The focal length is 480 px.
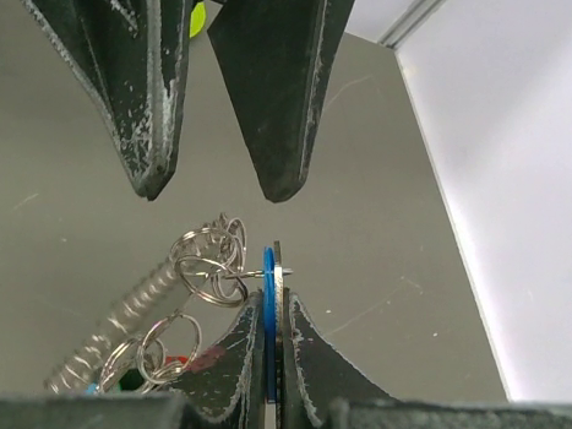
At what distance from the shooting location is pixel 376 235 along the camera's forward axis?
2.276ft

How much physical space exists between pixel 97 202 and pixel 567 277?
0.628 meters

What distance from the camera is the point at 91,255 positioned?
46.0 centimetres

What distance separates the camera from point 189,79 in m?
0.630

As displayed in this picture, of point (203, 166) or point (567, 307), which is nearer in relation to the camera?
point (203, 166)

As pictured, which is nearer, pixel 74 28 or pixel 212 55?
pixel 74 28

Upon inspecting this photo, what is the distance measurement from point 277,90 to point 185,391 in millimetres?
100

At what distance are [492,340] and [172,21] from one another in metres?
0.755

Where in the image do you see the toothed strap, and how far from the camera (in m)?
(119, 322), 0.440 m

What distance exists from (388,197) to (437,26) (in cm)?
38.2

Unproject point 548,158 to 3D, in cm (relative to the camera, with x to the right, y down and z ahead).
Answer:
(39.0, -8.3, 71.2)

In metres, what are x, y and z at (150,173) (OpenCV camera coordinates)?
(-0.032, -0.009, 0.112)

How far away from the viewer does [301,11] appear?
0.141 m

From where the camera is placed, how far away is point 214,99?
2.091 feet

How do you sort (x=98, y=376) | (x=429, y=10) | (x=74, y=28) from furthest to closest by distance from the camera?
(x=429, y=10) > (x=98, y=376) > (x=74, y=28)

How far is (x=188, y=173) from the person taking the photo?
0.563m

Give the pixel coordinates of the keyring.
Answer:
[210,262]

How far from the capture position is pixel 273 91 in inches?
5.91

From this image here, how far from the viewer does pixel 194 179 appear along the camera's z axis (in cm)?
56.5

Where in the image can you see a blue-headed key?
(267, 294)

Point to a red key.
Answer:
(174, 358)
